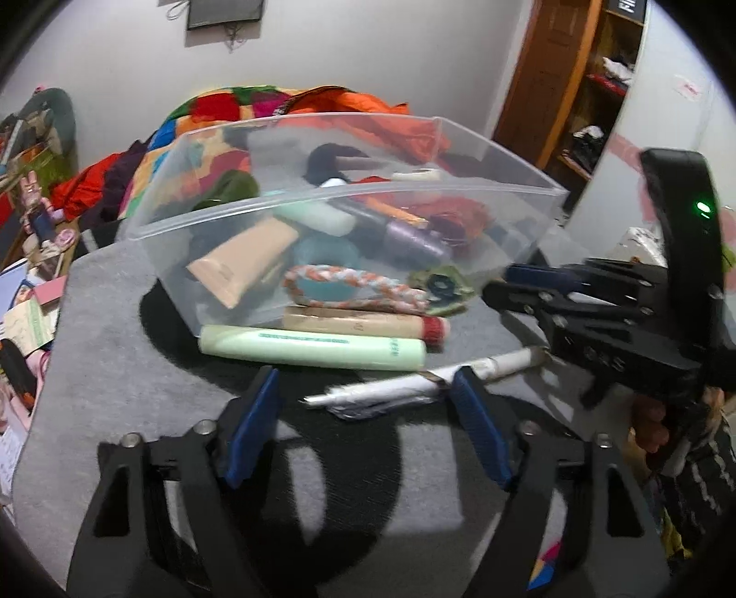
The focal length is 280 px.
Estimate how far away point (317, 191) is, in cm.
10.4
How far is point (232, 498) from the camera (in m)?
0.080
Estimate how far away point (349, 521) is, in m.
0.082
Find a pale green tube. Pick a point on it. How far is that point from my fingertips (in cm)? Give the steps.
Where the fingertips would meet: pixel (368, 370), depth ≈ 13.1 cm
Pale green tube: pixel (267, 345), depth ≈ 11.9 cm
Ahead = object depth − fingertip depth = 11.9 − 13.1 = -1.2 cm
Right of the fingertips ≈ -4.5 cm
Down from the fingertips ≈ -1.3 cm
Distance = √(ahead² + right² + down²) = √((-1.2)² + (-4.5)² + (-1.3)²) = 4.8 cm
